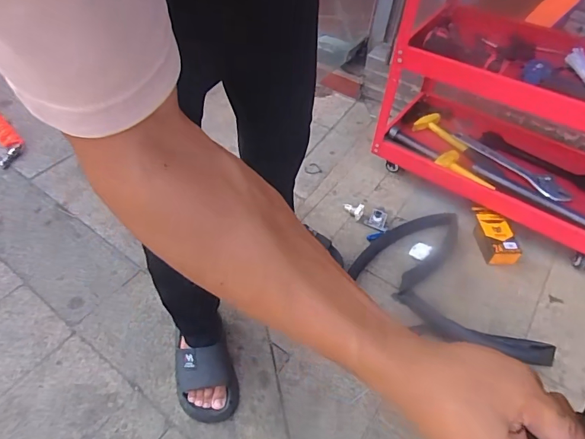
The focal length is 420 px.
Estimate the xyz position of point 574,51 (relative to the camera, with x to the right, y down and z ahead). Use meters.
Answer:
(0.669, -0.402, 1.024)

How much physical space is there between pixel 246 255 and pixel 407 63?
901mm

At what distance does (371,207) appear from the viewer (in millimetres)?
1182

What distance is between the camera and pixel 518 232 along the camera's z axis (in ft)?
3.85

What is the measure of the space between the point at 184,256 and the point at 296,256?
66mm

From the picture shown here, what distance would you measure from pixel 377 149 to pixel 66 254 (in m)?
0.87

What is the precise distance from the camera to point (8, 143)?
114.8 centimetres

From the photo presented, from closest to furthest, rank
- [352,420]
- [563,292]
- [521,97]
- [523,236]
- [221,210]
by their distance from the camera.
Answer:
[221,210] → [352,420] → [521,97] → [563,292] → [523,236]

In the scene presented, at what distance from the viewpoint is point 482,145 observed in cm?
124.8

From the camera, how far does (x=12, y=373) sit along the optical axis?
81.8 cm

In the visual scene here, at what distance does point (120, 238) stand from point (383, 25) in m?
1.04

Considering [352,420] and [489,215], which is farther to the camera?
[489,215]

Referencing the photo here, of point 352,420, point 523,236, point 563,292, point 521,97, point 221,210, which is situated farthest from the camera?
point 523,236

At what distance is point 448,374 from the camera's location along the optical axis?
244 mm

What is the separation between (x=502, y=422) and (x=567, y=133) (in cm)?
124.9

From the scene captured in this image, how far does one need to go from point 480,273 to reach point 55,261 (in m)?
1.03

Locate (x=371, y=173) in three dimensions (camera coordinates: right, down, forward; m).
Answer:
(0.237, -0.142, 1.284)

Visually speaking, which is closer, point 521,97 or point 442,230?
point 521,97

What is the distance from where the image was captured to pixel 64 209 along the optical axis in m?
1.08

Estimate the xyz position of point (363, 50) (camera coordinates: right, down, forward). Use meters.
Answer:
(0.250, -0.606, 1.487)

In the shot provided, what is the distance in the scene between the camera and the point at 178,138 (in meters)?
0.24

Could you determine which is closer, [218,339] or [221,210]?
[221,210]

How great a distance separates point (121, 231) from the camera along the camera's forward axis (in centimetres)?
104.0
